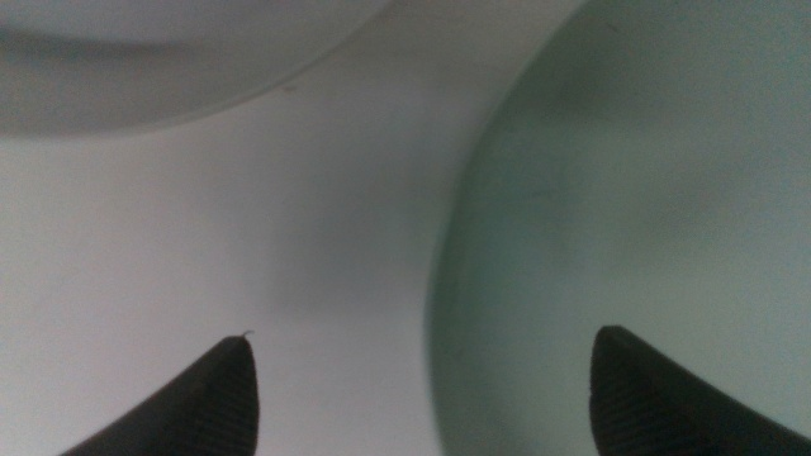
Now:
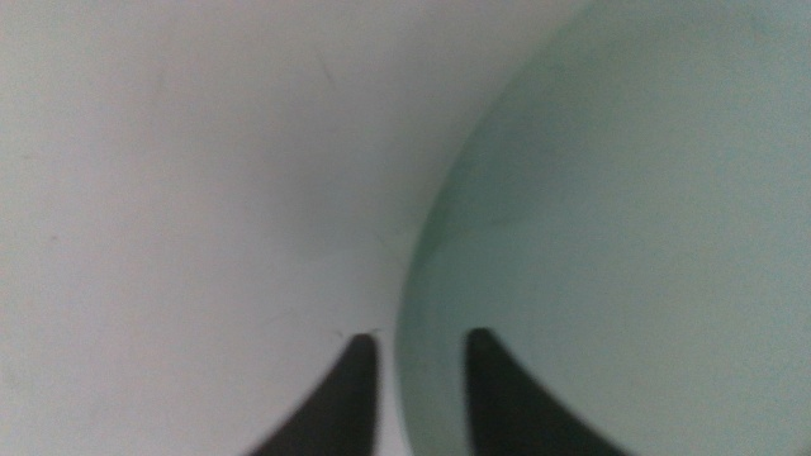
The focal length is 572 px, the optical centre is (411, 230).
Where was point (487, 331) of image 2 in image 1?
on the gripper
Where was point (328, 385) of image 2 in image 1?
on the gripper
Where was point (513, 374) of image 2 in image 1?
on the gripper
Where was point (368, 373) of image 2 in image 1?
on the gripper
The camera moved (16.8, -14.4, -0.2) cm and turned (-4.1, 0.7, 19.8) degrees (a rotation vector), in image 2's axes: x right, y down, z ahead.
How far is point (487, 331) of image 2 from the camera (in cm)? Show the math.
Same point in image 1: it moves with the camera, so can't triangulate
Depth ≈ 11.5 cm
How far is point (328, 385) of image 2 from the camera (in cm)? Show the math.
Same point in image 1: it moves with the camera, so can't triangulate
Depth ≈ 9.2 cm
